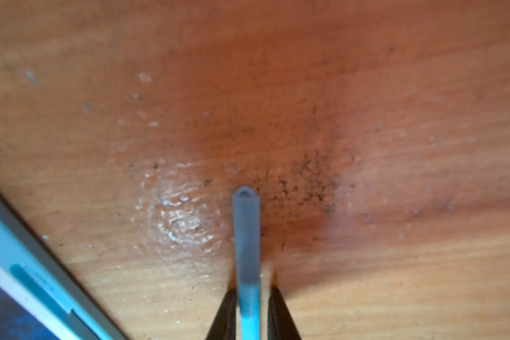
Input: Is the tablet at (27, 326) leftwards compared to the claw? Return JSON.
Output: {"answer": true}
